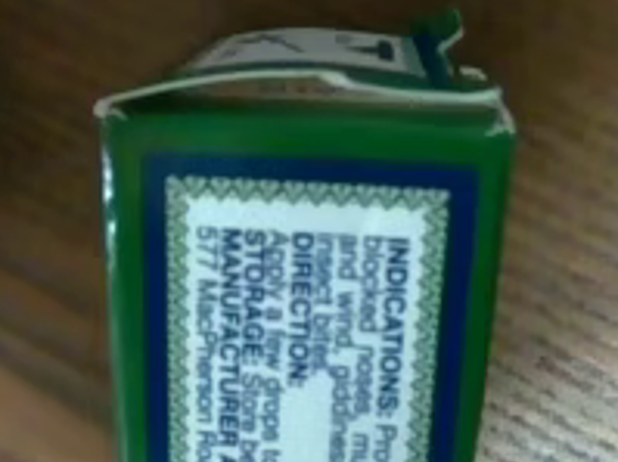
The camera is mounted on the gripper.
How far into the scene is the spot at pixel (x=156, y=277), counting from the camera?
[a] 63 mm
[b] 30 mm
[a] 63 mm
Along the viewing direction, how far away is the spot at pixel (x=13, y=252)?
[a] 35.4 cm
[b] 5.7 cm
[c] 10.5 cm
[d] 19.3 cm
[c] 10.5 cm
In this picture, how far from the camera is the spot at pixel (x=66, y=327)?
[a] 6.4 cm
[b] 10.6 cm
[b] 10.6 cm
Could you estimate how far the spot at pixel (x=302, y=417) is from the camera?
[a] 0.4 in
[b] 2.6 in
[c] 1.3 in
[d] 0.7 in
[b] 2.6 in
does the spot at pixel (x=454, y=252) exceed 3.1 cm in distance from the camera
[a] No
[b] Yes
[b] Yes
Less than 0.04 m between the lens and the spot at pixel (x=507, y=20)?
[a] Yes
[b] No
[b] No
